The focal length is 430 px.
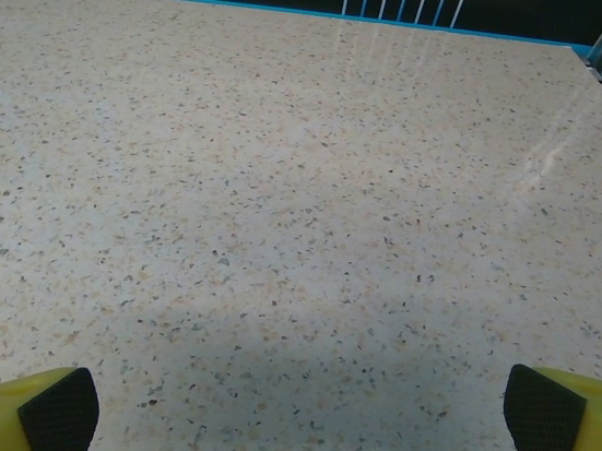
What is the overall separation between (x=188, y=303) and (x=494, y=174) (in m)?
0.202

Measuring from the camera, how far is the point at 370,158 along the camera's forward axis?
0.266 metres

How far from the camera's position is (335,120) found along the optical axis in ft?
0.944

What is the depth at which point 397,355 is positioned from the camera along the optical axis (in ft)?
0.598

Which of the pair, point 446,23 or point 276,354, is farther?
point 446,23

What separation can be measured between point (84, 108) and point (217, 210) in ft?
0.392

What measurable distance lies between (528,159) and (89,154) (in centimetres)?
27.5

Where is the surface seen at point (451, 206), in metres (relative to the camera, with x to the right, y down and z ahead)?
(0.087, -0.011, 0.247)

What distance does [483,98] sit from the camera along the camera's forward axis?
1.083 ft

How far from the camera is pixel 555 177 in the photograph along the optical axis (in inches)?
10.92

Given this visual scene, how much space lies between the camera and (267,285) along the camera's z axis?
197mm

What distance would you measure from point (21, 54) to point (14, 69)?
2.0 centimetres

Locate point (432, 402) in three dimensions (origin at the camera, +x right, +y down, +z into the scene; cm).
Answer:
(5.3, 7.1, 17.1)

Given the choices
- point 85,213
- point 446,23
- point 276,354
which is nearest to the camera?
point 276,354

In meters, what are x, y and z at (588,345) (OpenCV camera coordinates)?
(0.133, 0.056, 0.197)

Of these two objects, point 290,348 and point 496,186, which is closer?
point 290,348

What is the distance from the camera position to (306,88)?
308mm

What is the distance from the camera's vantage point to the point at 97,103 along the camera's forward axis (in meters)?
0.270

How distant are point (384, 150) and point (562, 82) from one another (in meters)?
0.206

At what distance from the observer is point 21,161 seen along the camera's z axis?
0.752 ft

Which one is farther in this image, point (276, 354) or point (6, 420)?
point (276, 354)

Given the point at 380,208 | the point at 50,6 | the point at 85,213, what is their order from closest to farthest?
the point at 85,213 → the point at 380,208 → the point at 50,6

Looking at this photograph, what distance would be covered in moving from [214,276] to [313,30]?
0.864 ft
